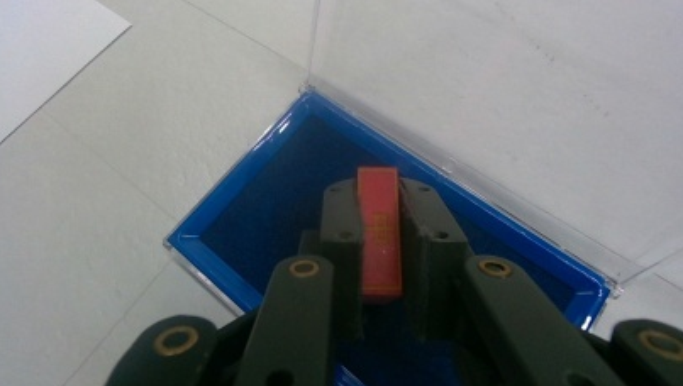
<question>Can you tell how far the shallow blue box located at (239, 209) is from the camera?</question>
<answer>140 mm</answer>
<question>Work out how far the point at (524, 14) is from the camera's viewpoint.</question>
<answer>181 mm</answer>
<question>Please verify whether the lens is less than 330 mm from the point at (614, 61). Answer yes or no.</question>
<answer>yes</answer>
